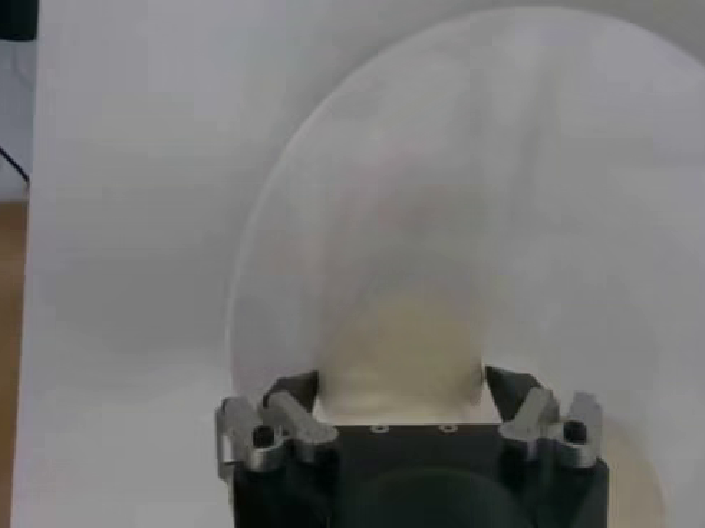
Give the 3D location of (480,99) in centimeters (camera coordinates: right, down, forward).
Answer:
(6.2, -8.0, 22.8)

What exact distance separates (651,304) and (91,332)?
0.950 feet

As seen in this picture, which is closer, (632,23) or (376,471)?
(376,471)

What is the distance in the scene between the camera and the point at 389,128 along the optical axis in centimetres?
22.5

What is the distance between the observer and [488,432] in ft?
0.510

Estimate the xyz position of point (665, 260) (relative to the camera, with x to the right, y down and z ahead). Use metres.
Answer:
(0.173, -0.002, 0.249)

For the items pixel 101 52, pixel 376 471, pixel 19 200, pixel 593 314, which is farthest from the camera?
pixel 19 200

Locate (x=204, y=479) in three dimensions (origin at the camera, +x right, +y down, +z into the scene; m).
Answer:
(-0.073, 0.107, 0.236)

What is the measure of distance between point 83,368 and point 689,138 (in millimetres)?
325

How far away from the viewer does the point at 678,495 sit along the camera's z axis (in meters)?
0.254

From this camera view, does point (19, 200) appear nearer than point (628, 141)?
No

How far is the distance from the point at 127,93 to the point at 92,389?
140 millimetres

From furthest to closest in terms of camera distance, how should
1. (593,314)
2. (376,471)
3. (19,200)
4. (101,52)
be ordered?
(19,200) → (593,314) → (101,52) → (376,471)

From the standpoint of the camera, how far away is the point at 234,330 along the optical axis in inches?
8.51

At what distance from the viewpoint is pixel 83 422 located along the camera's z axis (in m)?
0.230

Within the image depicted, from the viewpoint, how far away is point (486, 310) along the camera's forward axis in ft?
0.798

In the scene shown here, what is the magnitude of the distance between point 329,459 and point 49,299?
16.2 centimetres

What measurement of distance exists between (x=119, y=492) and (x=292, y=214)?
159 mm

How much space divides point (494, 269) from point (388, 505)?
5.91 inches

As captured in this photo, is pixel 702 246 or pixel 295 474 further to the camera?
pixel 702 246

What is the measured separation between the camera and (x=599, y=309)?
24.9 cm

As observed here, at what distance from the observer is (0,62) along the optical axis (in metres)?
0.706

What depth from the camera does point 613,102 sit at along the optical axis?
0.234 meters
